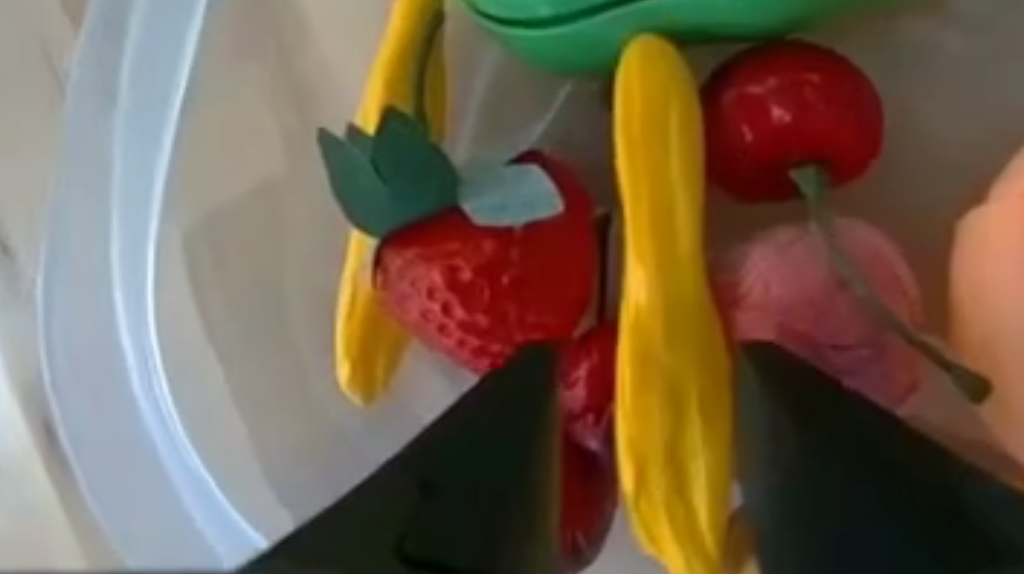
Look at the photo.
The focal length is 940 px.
### With image x growing to the right, if the target is the red cherry at [787, 100] and the gripper is at the dark red fruit at [587, 360], is the error (target x minus gripper x) negative or positive?
A. negative
B. positive
B

### After releasing the red cherry at [787, 100], which way in the camera image should the wrist move to get to the dark red fruit at [587, 360], left or right?
A. left
B. right
A

